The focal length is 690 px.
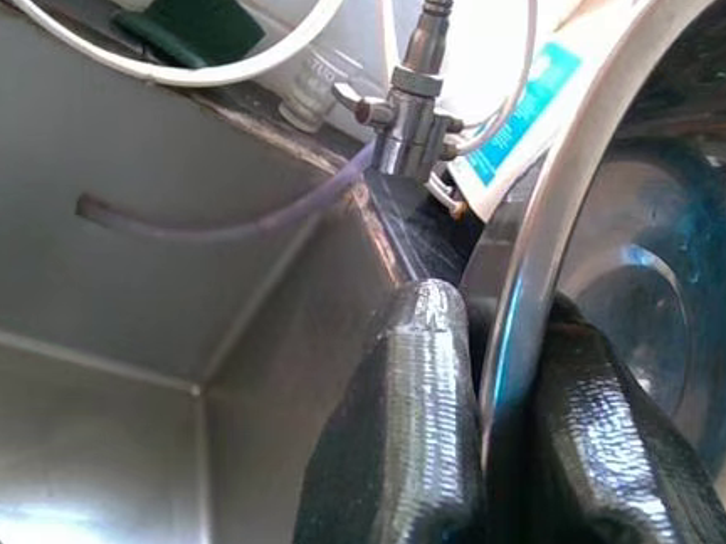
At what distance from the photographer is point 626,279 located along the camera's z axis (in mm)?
139

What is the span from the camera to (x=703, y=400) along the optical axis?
147 mm

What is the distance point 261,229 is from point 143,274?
87 millimetres

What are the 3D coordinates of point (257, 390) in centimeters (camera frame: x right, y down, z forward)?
(-7.1, 8.1, 46.9)

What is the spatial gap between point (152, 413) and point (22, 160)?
19.8 centimetres

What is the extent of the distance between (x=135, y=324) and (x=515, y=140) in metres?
0.301

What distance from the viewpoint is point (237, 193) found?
462 mm

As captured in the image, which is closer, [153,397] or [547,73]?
[547,73]

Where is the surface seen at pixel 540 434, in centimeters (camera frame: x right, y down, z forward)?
(1.8, 1.6, 6.6)

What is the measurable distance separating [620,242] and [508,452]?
0.266ft

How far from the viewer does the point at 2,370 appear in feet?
1.512

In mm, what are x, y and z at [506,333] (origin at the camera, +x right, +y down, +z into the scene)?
(15, 7, 70)

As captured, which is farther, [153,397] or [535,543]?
[153,397]

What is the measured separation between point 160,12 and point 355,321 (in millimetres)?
234

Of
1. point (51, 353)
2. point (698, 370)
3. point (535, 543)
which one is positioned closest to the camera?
point (535, 543)

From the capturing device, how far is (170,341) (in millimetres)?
518

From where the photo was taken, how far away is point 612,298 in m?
0.137

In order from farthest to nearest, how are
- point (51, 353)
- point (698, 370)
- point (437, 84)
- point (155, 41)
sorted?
point (51, 353) → point (155, 41) → point (437, 84) → point (698, 370)

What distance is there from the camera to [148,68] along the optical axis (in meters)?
0.393

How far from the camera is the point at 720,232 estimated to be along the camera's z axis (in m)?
0.142

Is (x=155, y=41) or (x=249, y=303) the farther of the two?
(x=249, y=303)

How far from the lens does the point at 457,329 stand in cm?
7.3

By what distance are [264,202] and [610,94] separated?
410 mm
